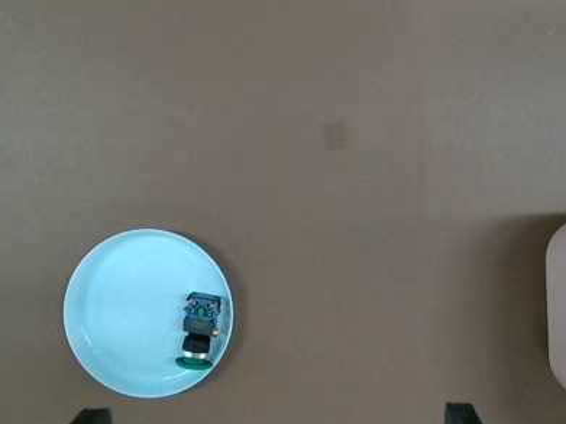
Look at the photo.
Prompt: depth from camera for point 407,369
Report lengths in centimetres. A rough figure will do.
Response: About 62 centimetres.

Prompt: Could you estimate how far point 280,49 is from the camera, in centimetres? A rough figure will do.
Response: About 62 centimetres.

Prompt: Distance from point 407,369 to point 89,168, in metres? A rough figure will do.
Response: About 0.42 metres.

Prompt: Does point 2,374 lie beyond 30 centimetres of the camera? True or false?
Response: True.

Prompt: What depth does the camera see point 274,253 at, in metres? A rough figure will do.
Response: About 0.63 metres.

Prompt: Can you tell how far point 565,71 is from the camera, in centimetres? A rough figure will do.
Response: About 60 centimetres.

